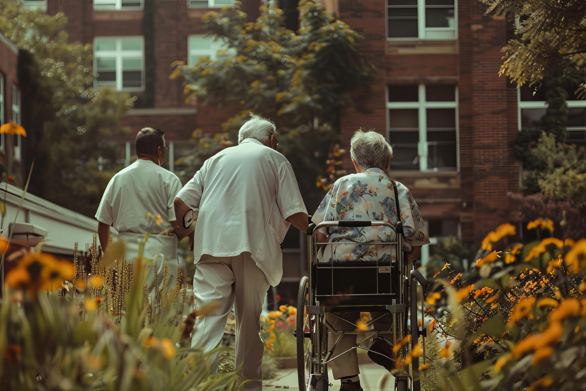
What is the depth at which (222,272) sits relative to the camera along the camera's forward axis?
8.03 metres

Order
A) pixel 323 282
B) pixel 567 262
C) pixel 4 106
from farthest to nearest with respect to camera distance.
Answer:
1. pixel 4 106
2. pixel 323 282
3. pixel 567 262

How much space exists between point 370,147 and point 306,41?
2141 cm

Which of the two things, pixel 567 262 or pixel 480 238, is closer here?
pixel 567 262

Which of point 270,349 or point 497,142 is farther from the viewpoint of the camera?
point 497,142

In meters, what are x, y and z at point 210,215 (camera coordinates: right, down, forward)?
(-0.47, 0.11, 8.08)

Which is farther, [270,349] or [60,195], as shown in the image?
[60,195]

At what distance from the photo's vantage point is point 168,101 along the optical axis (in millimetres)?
32125

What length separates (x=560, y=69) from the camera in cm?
916

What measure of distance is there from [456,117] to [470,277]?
441 inches

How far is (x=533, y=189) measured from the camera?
28656 millimetres

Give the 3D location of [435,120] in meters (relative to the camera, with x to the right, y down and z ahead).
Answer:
(3.16, -1.67, 31.55)

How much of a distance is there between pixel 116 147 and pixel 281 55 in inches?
166

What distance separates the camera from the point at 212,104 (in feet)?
103

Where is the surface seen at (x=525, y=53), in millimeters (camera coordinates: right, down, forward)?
(1411, -863, 8602)

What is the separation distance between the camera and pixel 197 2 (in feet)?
108

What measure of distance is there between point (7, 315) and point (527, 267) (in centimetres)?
184

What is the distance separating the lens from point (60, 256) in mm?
22016

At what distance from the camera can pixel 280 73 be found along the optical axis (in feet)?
96.9

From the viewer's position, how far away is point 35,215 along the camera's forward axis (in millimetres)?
16875

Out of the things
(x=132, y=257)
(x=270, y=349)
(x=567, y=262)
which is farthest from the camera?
(x=270, y=349)

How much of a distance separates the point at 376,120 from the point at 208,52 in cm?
491

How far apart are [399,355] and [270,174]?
131 cm
